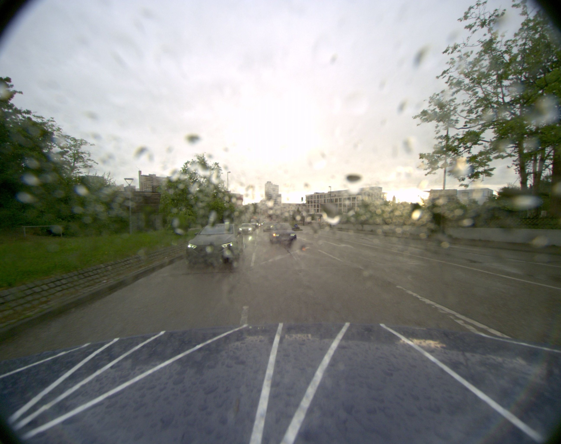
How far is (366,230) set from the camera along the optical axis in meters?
29.0

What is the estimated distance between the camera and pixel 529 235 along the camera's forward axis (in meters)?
11.4

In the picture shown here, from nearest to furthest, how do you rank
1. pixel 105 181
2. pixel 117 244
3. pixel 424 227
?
pixel 117 244 → pixel 424 227 → pixel 105 181

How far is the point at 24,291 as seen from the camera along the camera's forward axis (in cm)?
362

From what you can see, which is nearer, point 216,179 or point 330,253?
point 330,253

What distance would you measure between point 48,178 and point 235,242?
15.8 m

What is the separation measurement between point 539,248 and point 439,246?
4182 millimetres

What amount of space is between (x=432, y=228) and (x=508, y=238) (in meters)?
5.38

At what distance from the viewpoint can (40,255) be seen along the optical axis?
550 centimetres

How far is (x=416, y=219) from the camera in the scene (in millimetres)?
19988

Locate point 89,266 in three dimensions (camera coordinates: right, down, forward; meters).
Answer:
(-4.97, 1.09, 5.09)

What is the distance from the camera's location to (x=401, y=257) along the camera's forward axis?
8419 millimetres

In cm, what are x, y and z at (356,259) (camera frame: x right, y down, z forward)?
(314, 147, 828)

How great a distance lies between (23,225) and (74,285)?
1570 cm

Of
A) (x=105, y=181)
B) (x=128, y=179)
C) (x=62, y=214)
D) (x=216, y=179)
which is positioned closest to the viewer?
(x=128, y=179)

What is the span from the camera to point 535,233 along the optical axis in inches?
440

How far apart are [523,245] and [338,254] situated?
1156 cm

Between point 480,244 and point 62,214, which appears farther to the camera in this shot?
point 62,214

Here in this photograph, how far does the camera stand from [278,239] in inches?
513

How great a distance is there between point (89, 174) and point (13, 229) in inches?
552

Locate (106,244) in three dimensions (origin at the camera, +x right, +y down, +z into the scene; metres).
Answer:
(-7.31, 0.82, 8.23)

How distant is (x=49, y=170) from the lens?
14838 mm

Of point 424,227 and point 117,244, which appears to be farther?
point 424,227
